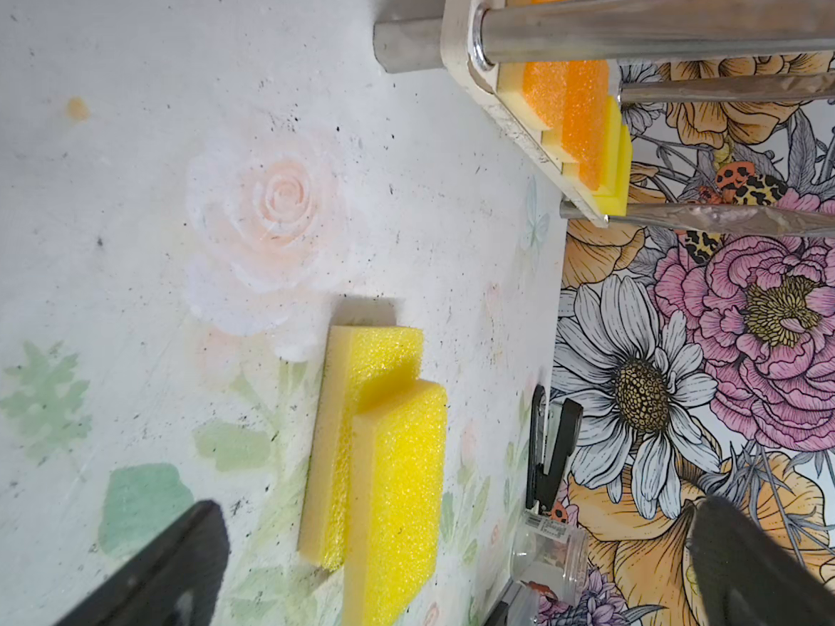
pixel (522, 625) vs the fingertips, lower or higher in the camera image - Lower.
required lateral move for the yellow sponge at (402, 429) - Left.
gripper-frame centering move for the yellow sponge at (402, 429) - Left: 34 mm, then down: 102 mm.
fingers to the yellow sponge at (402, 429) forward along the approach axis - 125 mm.
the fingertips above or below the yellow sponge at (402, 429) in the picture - Below.
